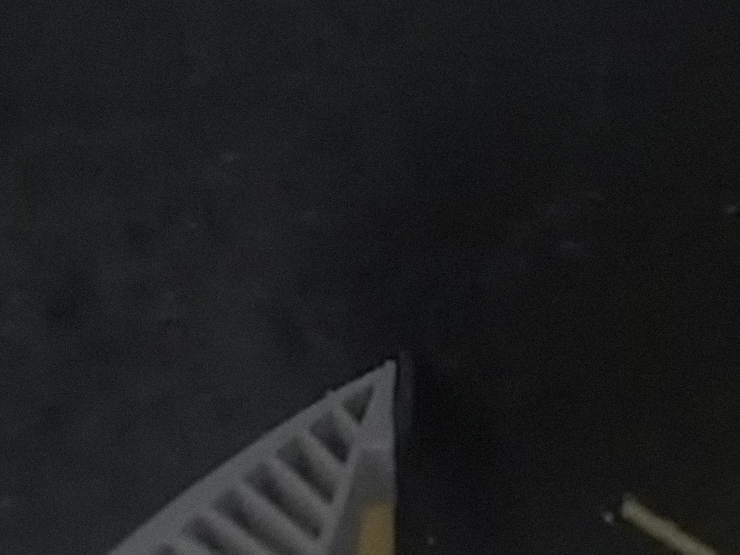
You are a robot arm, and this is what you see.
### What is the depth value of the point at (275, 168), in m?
Depth: 0.130 m.

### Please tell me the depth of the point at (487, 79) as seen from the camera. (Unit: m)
0.125 m from the camera.

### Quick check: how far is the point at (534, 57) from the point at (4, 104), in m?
Approximately 0.053 m.

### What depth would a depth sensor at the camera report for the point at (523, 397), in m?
The point at (523, 397) sits about 0.134 m away.

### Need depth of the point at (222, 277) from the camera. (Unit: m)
0.134 m from the camera.

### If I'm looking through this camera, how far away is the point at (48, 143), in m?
Maybe 0.132 m.

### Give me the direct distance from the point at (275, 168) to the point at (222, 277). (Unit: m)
About 0.013 m apart.

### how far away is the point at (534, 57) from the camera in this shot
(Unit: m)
0.124 m.

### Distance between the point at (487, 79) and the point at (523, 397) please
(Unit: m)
Somewhere around 0.034 m.

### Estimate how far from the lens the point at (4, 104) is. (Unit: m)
Close to 0.132 m.

